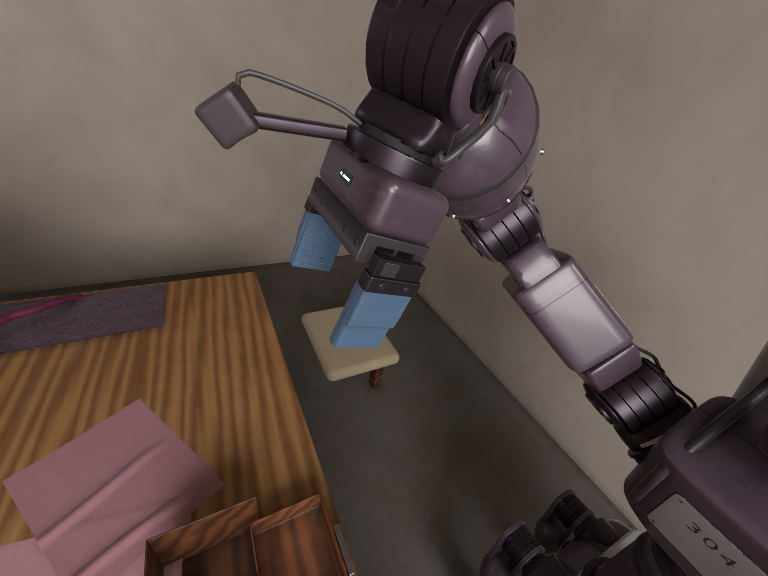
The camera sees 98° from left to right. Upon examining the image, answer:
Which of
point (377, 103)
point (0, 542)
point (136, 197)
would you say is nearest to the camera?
point (377, 103)

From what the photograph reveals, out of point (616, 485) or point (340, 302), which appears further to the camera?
point (340, 302)

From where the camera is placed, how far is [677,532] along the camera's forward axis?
50.8cm

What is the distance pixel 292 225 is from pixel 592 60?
2224 mm

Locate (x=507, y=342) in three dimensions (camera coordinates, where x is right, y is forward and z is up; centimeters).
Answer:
(75.3, 204.5, -33.2)

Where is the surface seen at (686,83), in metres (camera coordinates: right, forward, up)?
(1.028, 1.139, 0.695)

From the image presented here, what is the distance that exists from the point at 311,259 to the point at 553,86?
1.761 metres

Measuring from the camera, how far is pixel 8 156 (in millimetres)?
1860

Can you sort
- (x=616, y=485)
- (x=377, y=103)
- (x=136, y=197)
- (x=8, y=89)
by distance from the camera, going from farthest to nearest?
(x=136, y=197)
(x=8, y=89)
(x=616, y=485)
(x=377, y=103)

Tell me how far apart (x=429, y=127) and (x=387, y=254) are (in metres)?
0.077

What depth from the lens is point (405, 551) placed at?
52.26 inches

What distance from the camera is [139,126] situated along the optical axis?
203.9cm

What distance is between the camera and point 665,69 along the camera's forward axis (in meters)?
1.183

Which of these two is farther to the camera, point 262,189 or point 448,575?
point 262,189

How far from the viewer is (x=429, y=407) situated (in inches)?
75.22

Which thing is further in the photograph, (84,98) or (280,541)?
(84,98)

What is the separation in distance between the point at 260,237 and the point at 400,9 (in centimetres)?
280.5

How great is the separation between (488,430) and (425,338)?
0.752 meters

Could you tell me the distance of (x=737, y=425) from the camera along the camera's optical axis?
0.477 m

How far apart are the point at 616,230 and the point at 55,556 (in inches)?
75.81

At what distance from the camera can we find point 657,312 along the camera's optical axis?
131.7 cm

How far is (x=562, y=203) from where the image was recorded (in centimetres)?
159.7

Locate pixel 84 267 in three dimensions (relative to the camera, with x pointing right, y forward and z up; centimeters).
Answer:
(-207.2, 232.0, 14.2)
